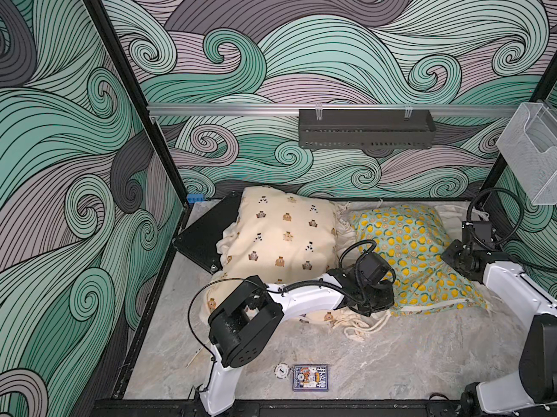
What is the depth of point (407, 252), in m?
0.972
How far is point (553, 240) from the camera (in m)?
0.906
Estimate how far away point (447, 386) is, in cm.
80.3
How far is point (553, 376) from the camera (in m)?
0.443
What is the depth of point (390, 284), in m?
0.796
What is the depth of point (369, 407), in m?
0.777
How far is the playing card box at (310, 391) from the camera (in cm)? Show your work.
Opposite edges: (292, 391), (328, 391)
Actual size ≈ 9.2 cm
Apparent size = 328 - 292 = 36 px
Focal length ≈ 310 px
Depth = focal length · actual size / apparent size = 310 · 9.2 / 36 = 79.2 cm
